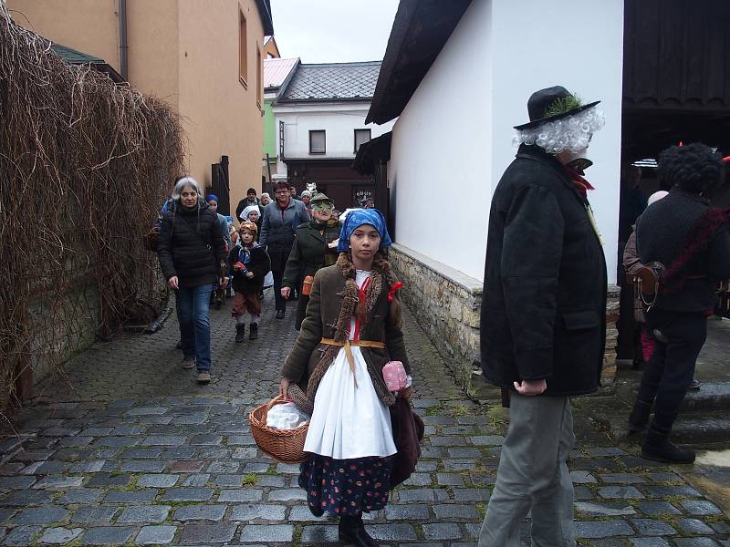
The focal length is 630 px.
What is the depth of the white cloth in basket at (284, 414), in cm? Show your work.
Opposite edges: (266, 416), (307, 416)
Real size ≈ 19.4 cm
Apparent size = 307 − 266 = 41 px
Depth = focal length × real size / apparent size = 630 × 19.4 / 41 = 298.1 cm
